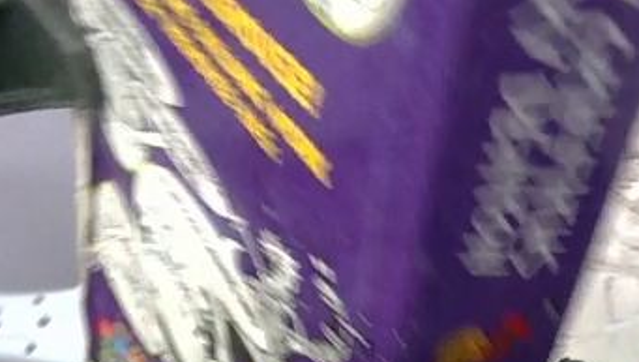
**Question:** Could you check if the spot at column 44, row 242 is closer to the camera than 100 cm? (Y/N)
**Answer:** Y

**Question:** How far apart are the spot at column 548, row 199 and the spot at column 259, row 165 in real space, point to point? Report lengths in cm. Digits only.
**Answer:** 4.2

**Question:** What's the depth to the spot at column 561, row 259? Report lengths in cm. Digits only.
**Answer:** 8.2

